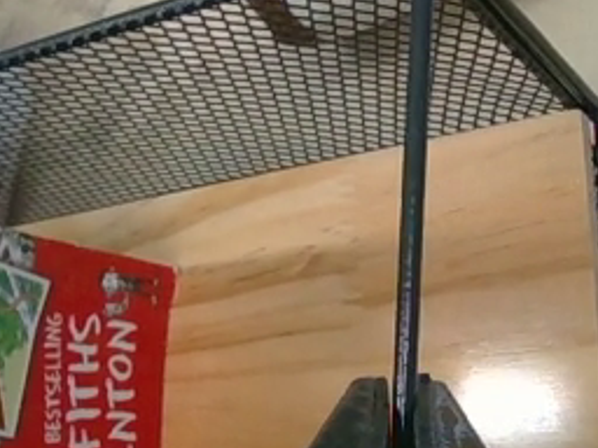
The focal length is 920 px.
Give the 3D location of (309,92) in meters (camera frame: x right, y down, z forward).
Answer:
(0.003, -0.028, 0.200)

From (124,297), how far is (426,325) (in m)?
0.082

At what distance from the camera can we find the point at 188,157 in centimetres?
24.4

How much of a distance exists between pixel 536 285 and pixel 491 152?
0.034 metres

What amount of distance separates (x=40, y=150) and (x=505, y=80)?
11.8 centimetres

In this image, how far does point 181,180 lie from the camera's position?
26.3 cm

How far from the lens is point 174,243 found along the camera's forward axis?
267mm

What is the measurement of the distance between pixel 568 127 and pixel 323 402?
90mm

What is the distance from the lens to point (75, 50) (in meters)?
0.186

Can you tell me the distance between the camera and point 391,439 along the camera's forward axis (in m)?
0.119

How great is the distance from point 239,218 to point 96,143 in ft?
0.142

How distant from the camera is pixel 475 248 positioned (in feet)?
0.700

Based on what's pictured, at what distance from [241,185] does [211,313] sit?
3.6 cm

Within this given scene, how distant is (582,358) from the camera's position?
0.635 ft

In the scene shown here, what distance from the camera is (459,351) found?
8.29 inches

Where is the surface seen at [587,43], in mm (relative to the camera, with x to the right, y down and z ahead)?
(123, -77, 385)

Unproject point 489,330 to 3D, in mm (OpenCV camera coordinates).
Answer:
(44, 24, 207)

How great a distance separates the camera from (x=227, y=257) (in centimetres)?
25.6
